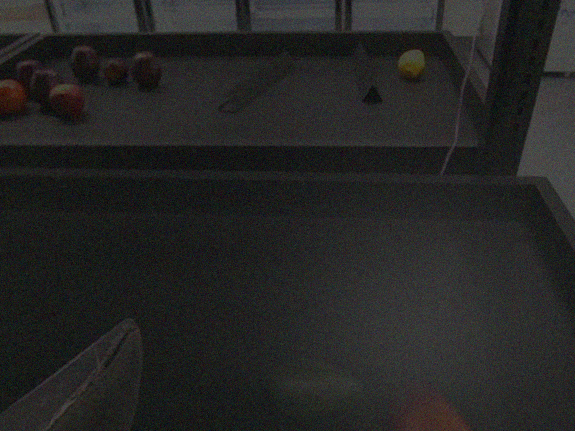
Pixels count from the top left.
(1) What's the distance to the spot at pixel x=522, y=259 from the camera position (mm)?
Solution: 754 mm.
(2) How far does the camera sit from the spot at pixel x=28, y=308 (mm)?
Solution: 706 mm.
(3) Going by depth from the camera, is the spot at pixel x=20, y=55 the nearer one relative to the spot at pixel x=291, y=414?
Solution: No.
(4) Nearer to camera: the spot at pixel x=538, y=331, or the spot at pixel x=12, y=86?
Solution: The spot at pixel x=538, y=331.
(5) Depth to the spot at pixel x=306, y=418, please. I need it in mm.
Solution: 533 mm.
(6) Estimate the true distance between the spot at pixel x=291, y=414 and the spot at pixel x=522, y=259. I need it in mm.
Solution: 425 mm.
